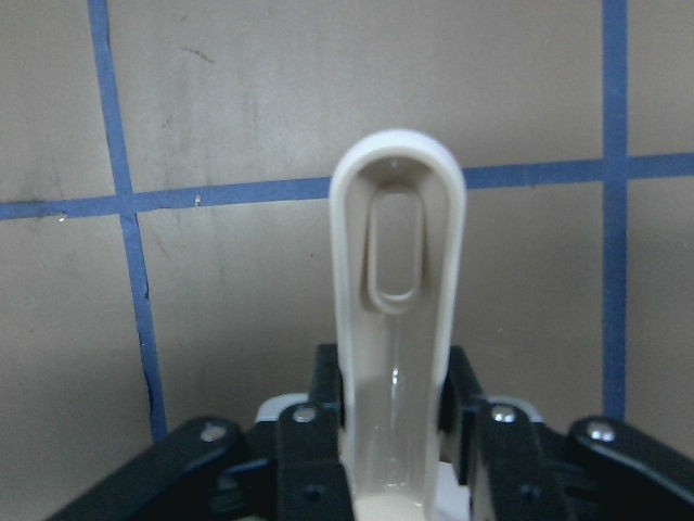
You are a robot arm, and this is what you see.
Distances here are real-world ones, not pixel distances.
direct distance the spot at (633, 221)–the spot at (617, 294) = 0.033 m
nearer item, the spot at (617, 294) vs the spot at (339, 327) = The spot at (339, 327)
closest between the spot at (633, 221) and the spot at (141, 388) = The spot at (633, 221)
